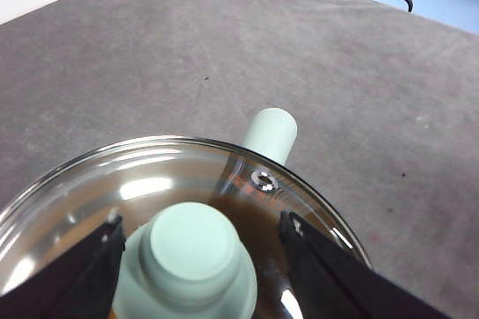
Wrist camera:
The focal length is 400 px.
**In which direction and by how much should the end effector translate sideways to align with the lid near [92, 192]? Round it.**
5 cm left

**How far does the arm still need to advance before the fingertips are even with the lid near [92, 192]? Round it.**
6 cm

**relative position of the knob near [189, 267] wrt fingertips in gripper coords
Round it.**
1 cm left, then 1 cm down, then 1 cm back

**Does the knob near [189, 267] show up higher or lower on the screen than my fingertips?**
lower

